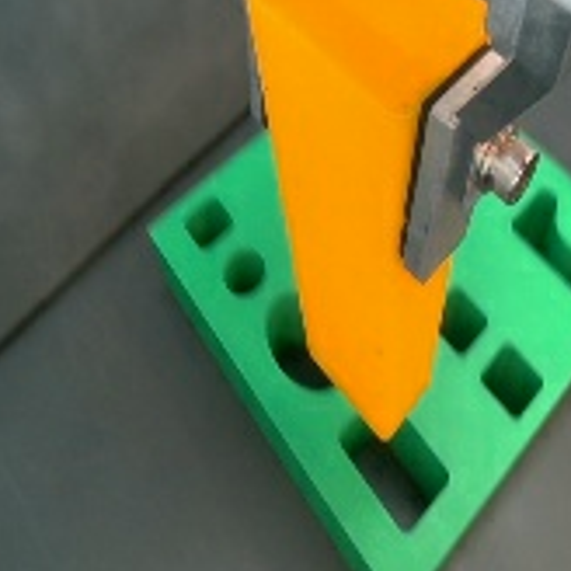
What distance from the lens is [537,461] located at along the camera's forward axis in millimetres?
323

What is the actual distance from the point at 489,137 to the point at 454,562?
0.825ft

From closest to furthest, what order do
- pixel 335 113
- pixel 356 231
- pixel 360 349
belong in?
pixel 335 113
pixel 356 231
pixel 360 349

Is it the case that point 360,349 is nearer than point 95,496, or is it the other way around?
point 360,349

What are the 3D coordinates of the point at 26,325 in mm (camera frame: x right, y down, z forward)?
(-183, 21, 394)

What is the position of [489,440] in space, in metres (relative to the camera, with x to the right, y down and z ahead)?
(0.108, 0.061, 0.283)

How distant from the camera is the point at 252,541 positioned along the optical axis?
0.319 metres

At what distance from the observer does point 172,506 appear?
0.332 m

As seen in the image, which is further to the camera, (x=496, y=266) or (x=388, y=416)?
(x=496, y=266)

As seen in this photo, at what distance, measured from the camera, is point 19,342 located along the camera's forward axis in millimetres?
389

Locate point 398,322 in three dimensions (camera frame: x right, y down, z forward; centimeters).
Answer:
(3.5, 0.8, 16.7)

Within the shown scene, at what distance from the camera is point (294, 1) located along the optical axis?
0.123 m

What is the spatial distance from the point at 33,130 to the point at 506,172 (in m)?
0.358

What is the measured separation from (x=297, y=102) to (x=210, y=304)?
0.673ft

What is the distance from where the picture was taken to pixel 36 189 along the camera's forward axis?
1.272 ft

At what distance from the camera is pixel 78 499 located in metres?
0.339

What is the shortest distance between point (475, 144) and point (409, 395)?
125mm

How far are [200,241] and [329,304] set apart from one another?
0.199 m

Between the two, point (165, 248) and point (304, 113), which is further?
point (165, 248)

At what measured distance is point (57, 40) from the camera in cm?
38.8

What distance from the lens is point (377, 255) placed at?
14.5 centimetres

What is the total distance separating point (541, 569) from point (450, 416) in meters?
0.087

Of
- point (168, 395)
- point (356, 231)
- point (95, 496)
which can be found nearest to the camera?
point (356, 231)
